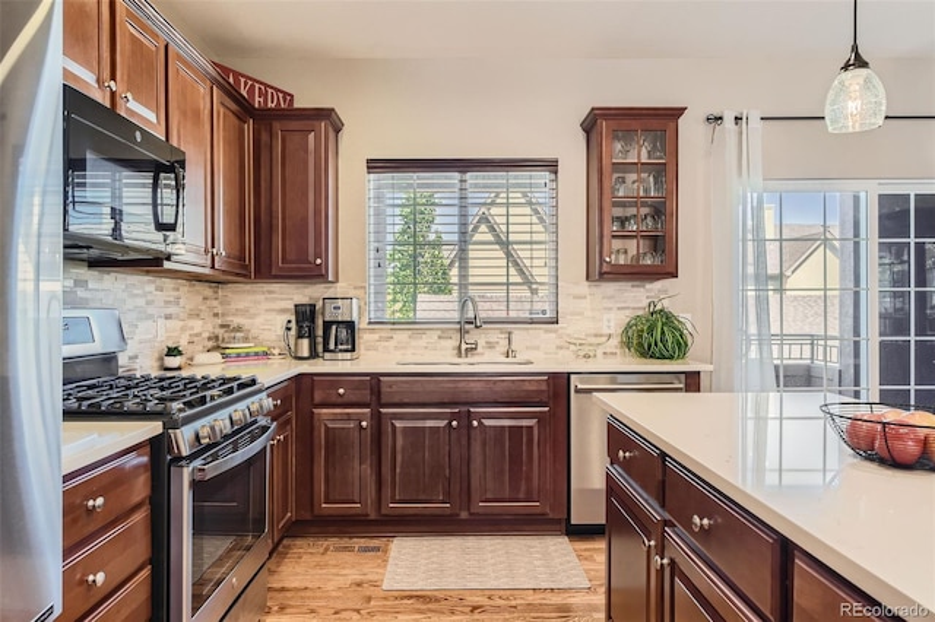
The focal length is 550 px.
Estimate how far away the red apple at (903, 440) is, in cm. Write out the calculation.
Edges: (875, 442), (924, 442)
True size ≈ 9.3 cm
Apparent size = 924 - 875 = 49 px
Depth = focal length * true size / apparent size = 550 * 9.3 / 49 = 104.4 cm
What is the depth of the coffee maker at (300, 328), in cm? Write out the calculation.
Edges: (299, 303), (300, 360)
True size ≈ 34.5 cm
Apparent size = sqrt((300 - 299)^2 + (360 - 303)^2) = 57 px
Depth = focal length * true size / apparent size = 550 * 34.5 / 57 = 332.9 cm
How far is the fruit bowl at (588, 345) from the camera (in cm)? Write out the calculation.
Edges: (565, 340), (612, 338)
True size ≈ 29.7 cm
Apparent size = sqrt((612 - 565)^2 + (340 - 338)^2) = 47 px
Depth = focal length * true size / apparent size = 550 * 29.7 / 47 = 347.6 cm
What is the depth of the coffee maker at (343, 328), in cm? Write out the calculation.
Edges: (340, 296), (340, 360)
True size ≈ 38.0 cm
Apparent size = 360 - 296 = 64 px
Depth = focal length * true size / apparent size = 550 * 38.0 / 64 = 326.6 cm
